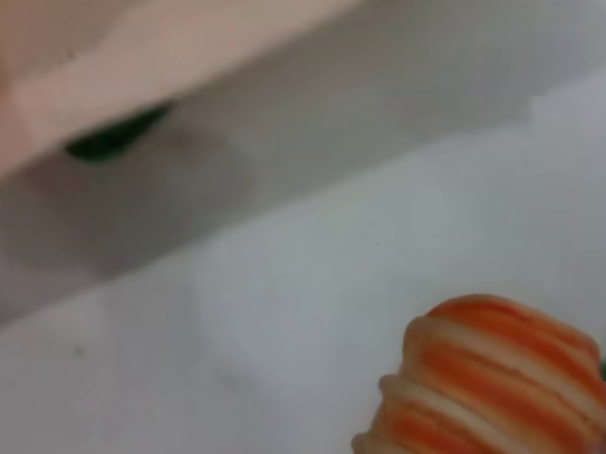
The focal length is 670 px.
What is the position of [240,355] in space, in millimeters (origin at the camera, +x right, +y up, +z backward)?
(-20, -40, -213)

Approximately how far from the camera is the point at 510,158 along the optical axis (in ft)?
0.769

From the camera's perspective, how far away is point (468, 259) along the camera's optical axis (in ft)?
0.737

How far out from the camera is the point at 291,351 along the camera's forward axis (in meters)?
0.214

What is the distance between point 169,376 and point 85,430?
2.8 centimetres

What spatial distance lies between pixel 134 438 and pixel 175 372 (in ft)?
0.073

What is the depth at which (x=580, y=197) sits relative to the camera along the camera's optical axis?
9.10 inches

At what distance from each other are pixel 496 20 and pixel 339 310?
0.121 metres

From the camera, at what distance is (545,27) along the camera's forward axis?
0.246 meters

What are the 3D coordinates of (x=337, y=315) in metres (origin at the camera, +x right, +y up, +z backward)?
(0.011, -0.029, -0.218)

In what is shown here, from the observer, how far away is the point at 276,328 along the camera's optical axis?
8.52 inches

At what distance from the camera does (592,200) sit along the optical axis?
231mm

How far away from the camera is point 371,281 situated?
0.222 metres

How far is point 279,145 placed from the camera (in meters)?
0.233

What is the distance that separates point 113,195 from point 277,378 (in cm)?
8.1

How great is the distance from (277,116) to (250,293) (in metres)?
0.063

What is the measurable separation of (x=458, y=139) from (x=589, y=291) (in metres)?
0.066

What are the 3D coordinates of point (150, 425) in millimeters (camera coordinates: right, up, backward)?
(-46, -60, -205)
